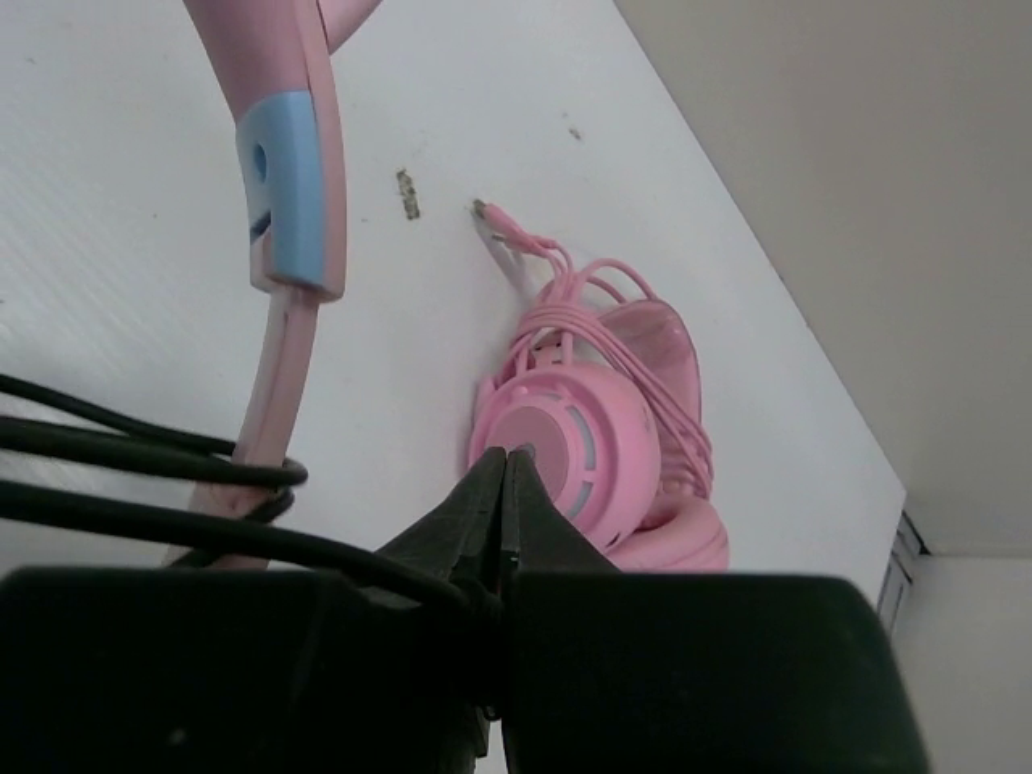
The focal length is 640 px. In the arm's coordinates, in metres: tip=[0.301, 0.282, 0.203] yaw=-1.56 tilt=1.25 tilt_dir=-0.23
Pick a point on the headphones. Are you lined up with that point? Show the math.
Headphones: at (610, 431)
Spot straight below the gripper: (286, 518)
Offset right in the image: about 0.116 m
Offset up in the image: about 0.040 m
Image right, in the arm's axes = (cos(yaw), sin(yaw)) = (cos(-1.56), sin(-1.56)) = (0.011, -1.000)
Image up, in the arm's axes = (-sin(yaw), cos(yaw)) = (1.000, 0.011)
Move = offset right * image right + offset up * image up = 0.116 * (0.011, -1.000) + 0.040 * (1.000, 0.011) = (0.041, -0.116) m
Target = tip + move = (0.301, 0.282) + (0.041, -0.116) = (0.342, 0.166) m
Distance to move = sqrt(0.041^2 + (-0.116)^2) = 0.123 m
Lined up (within 0.02 m)? 0.123 >= 0.02, so no
